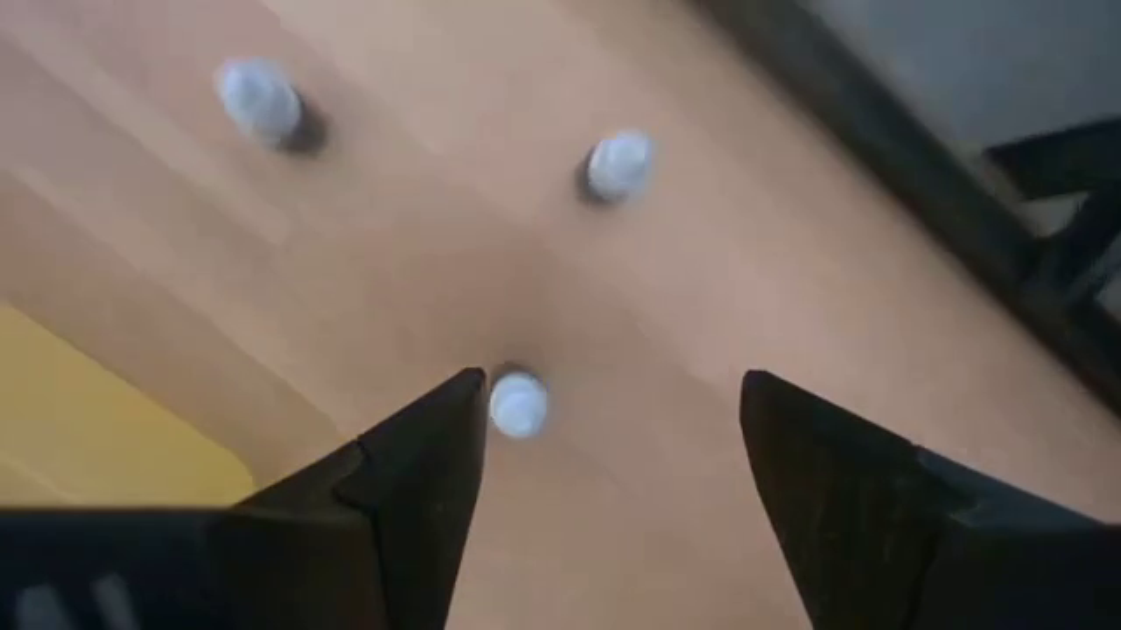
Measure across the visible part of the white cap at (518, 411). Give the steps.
Actual span ~ 2.1 cm
Edge pixels: (518, 371), (518, 438)
Apparent span = 438 - 371 = 67 px
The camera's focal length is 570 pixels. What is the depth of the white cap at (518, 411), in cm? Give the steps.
Depth = focal length * actual span / apparent span = 570 * 2.1 / 67 = 17.9 cm
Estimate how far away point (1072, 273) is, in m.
0.203
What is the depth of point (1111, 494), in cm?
23.4
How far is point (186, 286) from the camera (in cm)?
18.7
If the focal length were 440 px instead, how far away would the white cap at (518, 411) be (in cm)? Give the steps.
Depth = focal length * actual span / apparent span = 440 * 2.1 / 67 = 13.8 cm
